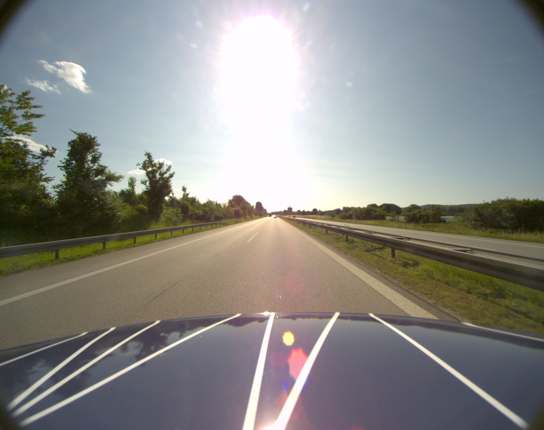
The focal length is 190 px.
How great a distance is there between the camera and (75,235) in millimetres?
11735

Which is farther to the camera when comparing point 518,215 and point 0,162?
point 518,215

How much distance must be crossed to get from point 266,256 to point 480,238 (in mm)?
17183

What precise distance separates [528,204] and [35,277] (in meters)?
35.9

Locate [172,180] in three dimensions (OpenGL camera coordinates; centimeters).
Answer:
(-1157, 422, -2189)

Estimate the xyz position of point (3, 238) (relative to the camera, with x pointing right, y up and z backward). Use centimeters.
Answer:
(-1244, -100, -880)

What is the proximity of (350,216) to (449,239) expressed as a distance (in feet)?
188

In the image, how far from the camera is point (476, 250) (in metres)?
8.82

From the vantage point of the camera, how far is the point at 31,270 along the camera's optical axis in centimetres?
628

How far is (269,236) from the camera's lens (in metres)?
14.3

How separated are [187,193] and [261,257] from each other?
118ft

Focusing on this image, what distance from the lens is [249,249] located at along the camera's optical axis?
9300mm

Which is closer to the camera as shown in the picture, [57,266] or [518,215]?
[57,266]

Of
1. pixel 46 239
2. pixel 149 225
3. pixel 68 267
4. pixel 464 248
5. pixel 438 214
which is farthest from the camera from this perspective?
pixel 438 214

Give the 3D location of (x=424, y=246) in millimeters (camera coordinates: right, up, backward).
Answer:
(7692, -1499, -9708)

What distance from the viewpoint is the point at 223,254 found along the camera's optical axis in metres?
8.35

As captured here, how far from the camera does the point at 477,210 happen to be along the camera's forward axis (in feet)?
79.8

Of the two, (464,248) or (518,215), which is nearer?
(464,248)

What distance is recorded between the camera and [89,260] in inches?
316

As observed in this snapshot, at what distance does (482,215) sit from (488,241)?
1682cm

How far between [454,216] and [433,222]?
3.09m

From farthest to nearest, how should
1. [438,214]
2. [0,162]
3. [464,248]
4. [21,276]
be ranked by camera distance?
[438,214] → [0,162] → [464,248] → [21,276]

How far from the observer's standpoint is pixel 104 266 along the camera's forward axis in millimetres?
6901
